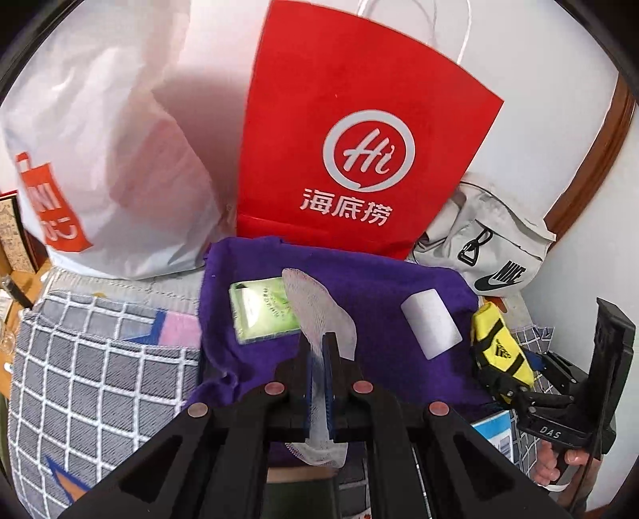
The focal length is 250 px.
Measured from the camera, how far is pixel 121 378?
6.31 inches

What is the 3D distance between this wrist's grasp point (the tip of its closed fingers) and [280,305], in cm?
9.6

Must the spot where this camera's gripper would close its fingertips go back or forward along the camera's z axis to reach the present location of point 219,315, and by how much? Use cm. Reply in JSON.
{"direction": "forward", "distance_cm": 7.1}

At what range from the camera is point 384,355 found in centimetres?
25.5

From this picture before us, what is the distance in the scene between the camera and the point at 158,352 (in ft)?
0.621

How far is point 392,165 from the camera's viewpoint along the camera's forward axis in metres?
0.205

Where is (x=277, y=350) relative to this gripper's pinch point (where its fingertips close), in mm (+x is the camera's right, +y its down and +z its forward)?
(-36, 34, 94)

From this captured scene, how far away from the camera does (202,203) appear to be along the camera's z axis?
220 mm

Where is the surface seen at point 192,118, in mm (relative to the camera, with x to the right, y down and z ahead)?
(-152, -197, 228)

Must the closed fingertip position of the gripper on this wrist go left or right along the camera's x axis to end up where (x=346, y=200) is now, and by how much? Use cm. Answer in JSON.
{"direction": "right", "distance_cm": 3.1}

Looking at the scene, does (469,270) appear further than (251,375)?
Yes

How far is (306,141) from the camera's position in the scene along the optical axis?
0.186m

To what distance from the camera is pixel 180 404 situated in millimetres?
169

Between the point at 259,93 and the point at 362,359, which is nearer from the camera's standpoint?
the point at 259,93

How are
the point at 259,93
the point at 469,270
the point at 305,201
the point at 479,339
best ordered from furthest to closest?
1. the point at 469,270
2. the point at 305,201
3. the point at 479,339
4. the point at 259,93

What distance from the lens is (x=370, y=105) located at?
0.159 metres

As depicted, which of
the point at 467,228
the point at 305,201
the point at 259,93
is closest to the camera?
the point at 259,93

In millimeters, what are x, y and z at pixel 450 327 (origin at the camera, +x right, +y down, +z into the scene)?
(168, 62, 268)

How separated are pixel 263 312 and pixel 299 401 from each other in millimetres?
149

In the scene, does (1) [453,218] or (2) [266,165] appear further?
(1) [453,218]

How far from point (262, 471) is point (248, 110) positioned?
0.723ft

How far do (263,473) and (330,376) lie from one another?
4.3 cm

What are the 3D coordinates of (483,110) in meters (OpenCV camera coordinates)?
(0.160, -0.159, 0.150)

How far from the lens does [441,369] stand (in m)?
0.261

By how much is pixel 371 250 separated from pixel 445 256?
124 millimetres

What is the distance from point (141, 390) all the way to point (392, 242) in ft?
1.037

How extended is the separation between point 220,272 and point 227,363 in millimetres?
87
